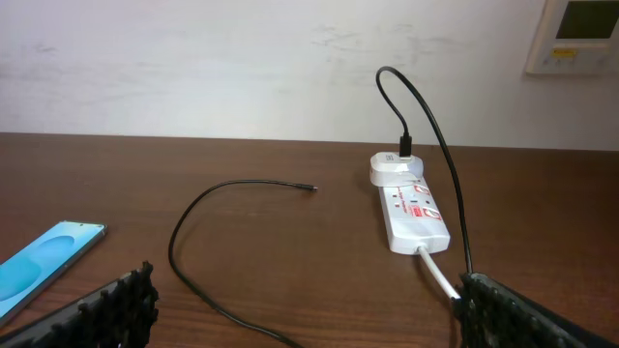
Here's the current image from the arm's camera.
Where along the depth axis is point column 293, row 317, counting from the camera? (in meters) around 0.278 meters
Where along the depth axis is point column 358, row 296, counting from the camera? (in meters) around 0.297 meters
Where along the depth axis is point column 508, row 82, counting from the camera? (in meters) around 0.541 meters
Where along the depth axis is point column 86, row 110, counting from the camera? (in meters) around 0.634 meters
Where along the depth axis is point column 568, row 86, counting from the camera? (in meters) around 0.534 meters
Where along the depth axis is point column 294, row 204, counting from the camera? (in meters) around 0.434 meters
